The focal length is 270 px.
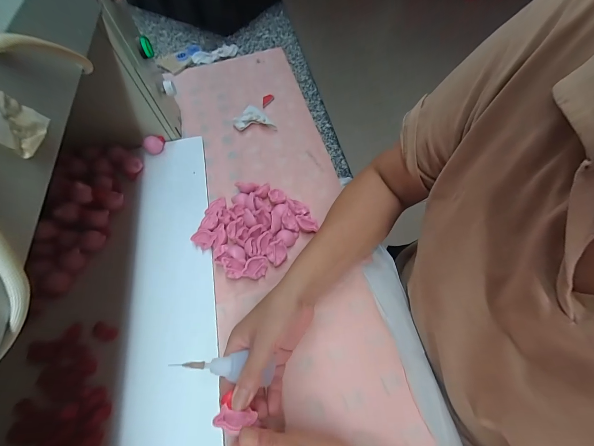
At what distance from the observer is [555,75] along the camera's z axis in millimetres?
163

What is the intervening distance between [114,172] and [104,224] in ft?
0.337

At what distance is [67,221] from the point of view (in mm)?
396

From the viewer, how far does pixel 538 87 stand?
169 millimetres

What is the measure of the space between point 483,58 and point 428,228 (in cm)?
14.7

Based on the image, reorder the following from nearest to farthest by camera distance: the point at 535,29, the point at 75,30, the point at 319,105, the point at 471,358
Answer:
the point at 535,29 → the point at 471,358 → the point at 75,30 → the point at 319,105

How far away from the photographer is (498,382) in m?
0.223

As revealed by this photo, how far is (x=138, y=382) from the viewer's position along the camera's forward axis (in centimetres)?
32.1

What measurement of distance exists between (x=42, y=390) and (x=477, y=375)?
45.9cm

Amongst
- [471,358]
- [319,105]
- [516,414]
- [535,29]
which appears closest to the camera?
[535,29]

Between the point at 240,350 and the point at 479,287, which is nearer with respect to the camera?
the point at 479,287

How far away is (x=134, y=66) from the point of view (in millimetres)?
400

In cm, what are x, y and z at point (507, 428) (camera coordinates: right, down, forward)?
(17.0, 16.6, 22.0)

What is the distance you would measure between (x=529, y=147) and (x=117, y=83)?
519 mm

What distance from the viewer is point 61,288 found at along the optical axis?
36.8 centimetres

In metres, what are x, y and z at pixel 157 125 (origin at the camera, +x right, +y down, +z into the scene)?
(-0.247, -0.173, 0.480)

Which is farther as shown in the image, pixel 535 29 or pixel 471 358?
pixel 471 358

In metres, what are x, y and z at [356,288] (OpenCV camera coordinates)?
(0.078, 0.085, 0.356)

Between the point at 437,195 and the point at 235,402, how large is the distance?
0.271 metres

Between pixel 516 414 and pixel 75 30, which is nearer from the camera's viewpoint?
pixel 516 414

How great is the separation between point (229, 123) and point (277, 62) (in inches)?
8.47

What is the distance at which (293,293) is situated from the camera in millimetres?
292

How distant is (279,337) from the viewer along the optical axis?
0.899ft
